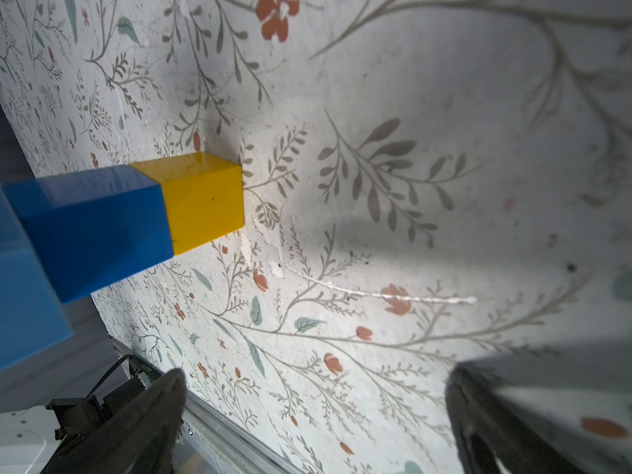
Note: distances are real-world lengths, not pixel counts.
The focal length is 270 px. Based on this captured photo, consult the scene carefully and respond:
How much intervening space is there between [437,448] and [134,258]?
0.468 ft

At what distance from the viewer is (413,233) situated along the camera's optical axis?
87 mm

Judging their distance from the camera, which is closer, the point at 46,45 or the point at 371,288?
the point at 371,288

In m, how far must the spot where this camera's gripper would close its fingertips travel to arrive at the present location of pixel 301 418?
0.10

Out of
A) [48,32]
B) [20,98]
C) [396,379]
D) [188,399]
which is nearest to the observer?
[396,379]

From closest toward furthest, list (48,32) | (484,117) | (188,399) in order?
(484,117) < (48,32) < (188,399)

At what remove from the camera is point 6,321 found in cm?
6.8

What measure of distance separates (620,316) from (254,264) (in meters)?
0.14

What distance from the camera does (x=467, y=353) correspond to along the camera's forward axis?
89 millimetres

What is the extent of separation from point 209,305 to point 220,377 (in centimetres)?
8.3

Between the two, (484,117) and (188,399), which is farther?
(188,399)

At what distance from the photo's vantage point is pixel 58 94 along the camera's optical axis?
27.8cm

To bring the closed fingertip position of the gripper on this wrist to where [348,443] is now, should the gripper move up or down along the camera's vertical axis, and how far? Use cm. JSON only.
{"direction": "down", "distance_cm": 6.0}

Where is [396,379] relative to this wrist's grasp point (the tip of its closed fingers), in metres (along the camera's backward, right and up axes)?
(-0.017, 0.032, -0.007)

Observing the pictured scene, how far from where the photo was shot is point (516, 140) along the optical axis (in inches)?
2.46

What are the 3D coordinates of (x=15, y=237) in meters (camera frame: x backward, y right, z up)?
(-0.068, -0.076, 0.000)

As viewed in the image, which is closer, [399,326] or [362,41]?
[362,41]

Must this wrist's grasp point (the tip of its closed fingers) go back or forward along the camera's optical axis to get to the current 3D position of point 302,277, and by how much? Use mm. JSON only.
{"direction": "forward", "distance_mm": 33}

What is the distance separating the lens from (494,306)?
0.08 m

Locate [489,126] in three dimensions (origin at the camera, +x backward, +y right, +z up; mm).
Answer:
(-65, 43, 26)

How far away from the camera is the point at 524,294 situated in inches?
2.85

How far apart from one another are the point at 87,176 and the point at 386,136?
114 mm

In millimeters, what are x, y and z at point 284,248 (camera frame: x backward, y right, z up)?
(-130, -15, -5)

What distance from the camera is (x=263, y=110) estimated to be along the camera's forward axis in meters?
0.11

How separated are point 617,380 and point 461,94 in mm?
78

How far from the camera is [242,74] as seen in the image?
4.33 inches
